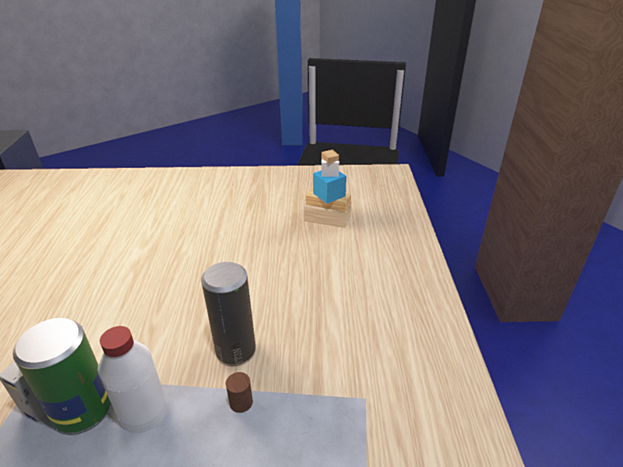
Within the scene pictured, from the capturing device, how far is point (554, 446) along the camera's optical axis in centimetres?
147.6

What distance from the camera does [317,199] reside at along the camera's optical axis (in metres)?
0.826

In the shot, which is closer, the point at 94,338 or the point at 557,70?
the point at 94,338

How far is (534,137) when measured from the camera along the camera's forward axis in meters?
1.588

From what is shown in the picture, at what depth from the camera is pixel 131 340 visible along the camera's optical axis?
46.9cm

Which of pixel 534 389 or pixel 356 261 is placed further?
pixel 534 389

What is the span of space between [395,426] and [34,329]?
0.404m

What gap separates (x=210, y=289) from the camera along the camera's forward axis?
20.44 inches

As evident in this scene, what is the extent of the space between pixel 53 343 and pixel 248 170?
24.11 inches

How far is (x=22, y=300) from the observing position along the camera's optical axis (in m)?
0.695

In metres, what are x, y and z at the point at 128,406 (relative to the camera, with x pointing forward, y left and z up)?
(0.492, 0.193, -0.183)

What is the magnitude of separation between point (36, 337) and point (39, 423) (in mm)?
128

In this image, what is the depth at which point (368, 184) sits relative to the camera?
965 millimetres

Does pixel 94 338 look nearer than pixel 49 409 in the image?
No

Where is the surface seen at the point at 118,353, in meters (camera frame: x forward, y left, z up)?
(0.461, 0.191, -0.119)

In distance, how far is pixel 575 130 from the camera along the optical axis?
1.408m

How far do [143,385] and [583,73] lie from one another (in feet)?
4.557

